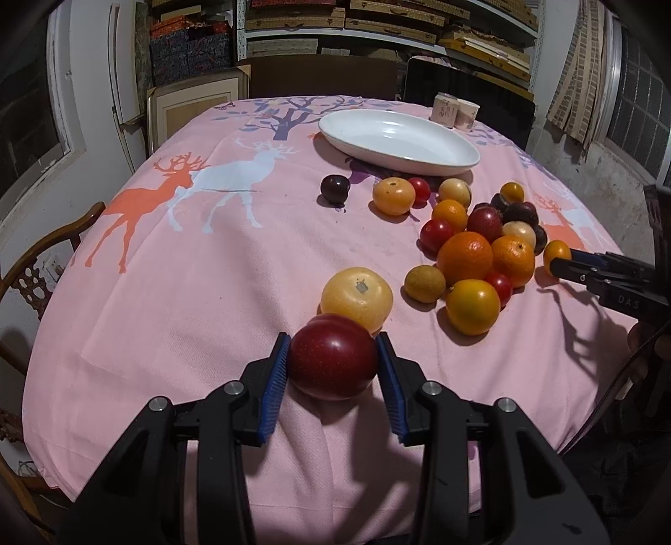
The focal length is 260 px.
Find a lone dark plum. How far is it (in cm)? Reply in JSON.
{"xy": [334, 189], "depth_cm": 23.9}
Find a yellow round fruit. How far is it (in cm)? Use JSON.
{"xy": [357, 297], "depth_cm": 13.9}
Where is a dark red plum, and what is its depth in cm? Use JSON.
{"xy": [334, 361], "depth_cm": 9.8}
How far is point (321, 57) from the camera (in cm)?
101.9
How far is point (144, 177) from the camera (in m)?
0.264
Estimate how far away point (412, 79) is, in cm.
105.3
